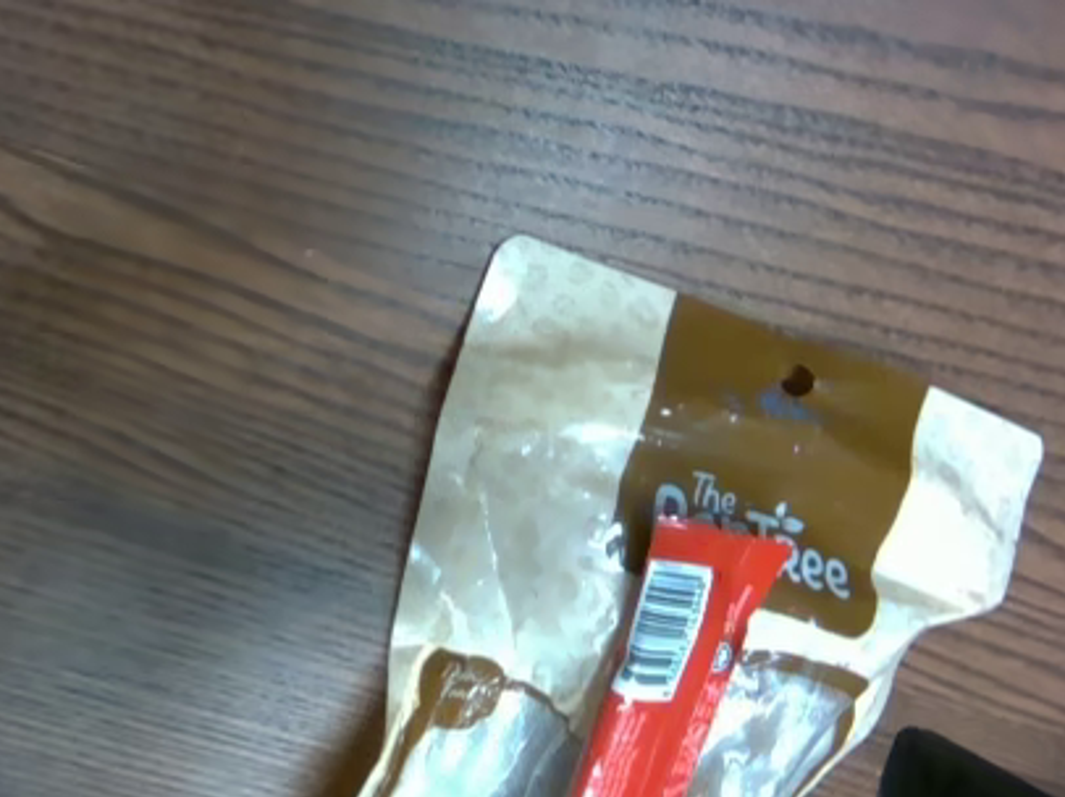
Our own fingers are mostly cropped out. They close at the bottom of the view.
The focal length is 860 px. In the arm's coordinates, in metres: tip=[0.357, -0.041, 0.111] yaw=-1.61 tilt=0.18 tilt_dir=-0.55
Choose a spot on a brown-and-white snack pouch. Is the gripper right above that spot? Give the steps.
Brown-and-white snack pouch: at (638, 407)
Going straight down, the gripper lands at: (373, 467)
Error right in the image ~ 0.061 m
Error up in the image ~ 0.017 m
Image right, in the arm's axes = (cos(yaw), sin(yaw)) = (cos(-1.61), sin(-1.61)) = (-0.039, -0.999)
Image up, in the arm's axes = (-sin(yaw), cos(yaw)) = (0.999, -0.039)
Move = error right * image right + error up * image up = 0.061 * (-0.039, -0.999) + 0.017 * (0.999, -0.039) = (0.015, -0.062) m
Target = tip + move = (0.357, -0.041) + (0.015, -0.062) = (0.372, -0.103) m
Distance to move = sqrt(0.015**2 + (-0.062)**2) = 0.064 m
Lined up (within 0.02 m)? 0.064 >= 0.02, so no
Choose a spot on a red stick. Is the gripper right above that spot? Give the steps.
Red stick: at (714, 567)
Going straight down, the gripper lands at: (373, 467)
Error right in the image ~ 0.075 m
Error up in the image ~ -0.014 m
Image right, in the arm's axes = (cos(yaw), sin(yaw)) = (cos(-1.61), sin(-1.61)) = (-0.039, -0.999)
Image up, in the arm's axes = (-sin(yaw), cos(yaw)) = (0.999, -0.039)
Move = error right * image right + error up * image up = 0.075 * (-0.039, -0.999) + (-0.014) * (0.999, -0.039) = (-0.017, -0.074) m
Target = tip + move = (0.357, -0.041) + (-0.017, -0.074) = (0.340, -0.115) m
Distance to move = sqrt((-0.017)**2 + (-0.074)**2) = 0.076 m
Lined up (within 0.02 m)? 0.076 >= 0.02, so no
